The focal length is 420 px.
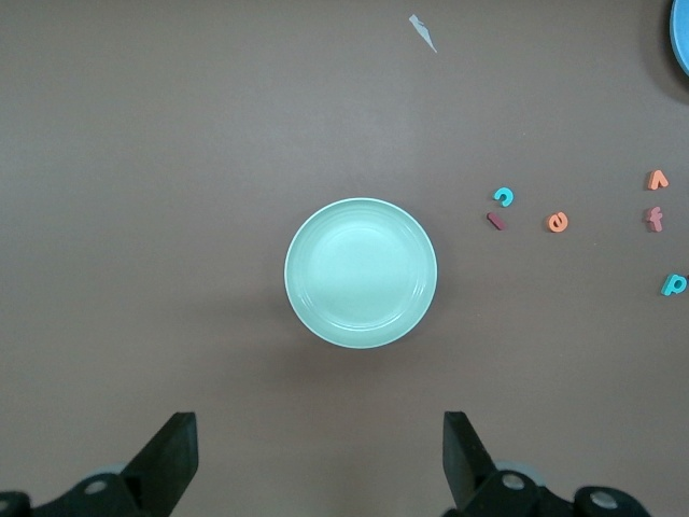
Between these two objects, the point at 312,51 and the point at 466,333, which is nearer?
the point at 312,51

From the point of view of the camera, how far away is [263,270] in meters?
0.562

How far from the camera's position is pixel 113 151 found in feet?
1.757

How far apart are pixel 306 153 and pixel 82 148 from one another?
28.9 centimetres

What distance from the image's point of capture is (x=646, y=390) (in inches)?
23.48

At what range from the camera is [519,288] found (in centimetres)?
57.2

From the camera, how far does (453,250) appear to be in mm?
563

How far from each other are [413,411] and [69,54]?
65.3cm

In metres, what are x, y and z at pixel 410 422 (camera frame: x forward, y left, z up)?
(0.596, -0.090, -0.228)

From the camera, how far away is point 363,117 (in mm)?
537

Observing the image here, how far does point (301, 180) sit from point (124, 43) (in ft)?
0.910

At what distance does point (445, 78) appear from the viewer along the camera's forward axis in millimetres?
532

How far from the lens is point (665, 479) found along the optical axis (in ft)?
2.021

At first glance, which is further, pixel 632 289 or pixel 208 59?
pixel 632 289

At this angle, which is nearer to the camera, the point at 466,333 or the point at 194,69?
the point at 194,69

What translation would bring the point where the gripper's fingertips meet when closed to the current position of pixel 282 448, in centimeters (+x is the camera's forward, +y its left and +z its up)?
(43.3, 8.3, -20.4)

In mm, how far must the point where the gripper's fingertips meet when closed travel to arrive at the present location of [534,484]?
83

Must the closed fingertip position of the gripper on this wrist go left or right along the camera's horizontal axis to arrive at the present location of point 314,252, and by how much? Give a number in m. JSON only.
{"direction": "left", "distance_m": 0.033}

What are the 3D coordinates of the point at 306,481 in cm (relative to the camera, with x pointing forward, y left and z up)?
(60.5, 6.1, -31.9)

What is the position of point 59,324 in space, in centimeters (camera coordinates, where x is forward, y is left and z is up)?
(56.6, 39.4, -8.4)

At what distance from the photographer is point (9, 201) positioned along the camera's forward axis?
0.541 metres

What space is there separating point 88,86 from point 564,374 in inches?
29.37

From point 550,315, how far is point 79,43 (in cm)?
71.1

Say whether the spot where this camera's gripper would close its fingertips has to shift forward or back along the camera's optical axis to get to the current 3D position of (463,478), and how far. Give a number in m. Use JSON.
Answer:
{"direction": "back", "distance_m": 0.040}

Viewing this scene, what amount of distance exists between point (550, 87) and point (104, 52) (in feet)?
1.866
